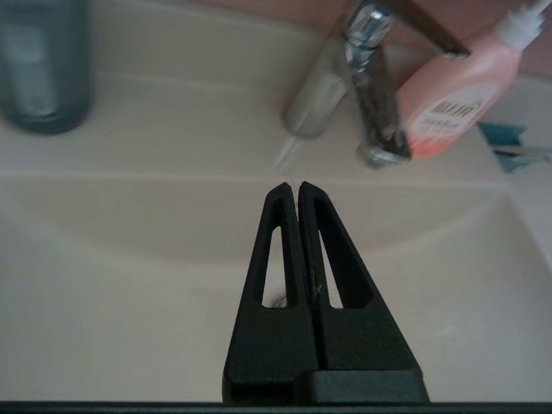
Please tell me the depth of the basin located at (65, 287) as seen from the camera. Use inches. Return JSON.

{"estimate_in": 12.9}

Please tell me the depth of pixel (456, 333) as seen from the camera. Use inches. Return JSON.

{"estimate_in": 18.6}

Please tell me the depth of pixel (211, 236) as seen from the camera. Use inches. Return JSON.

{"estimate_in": 15.8}

